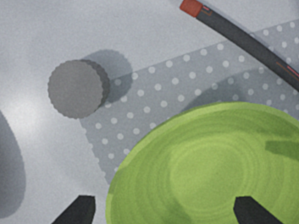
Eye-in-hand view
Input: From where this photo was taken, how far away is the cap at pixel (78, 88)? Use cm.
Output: The cap at pixel (78, 88) sits about 13.3 cm away.
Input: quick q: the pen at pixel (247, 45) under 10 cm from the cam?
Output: No
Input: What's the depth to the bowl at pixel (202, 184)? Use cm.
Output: Depth: 16.4 cm.
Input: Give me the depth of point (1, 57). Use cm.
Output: Somewhere near 15.2 cm.
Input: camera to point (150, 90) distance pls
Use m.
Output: The camera is 0.154 m from point (150, 90).
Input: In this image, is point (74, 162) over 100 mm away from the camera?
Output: Yes
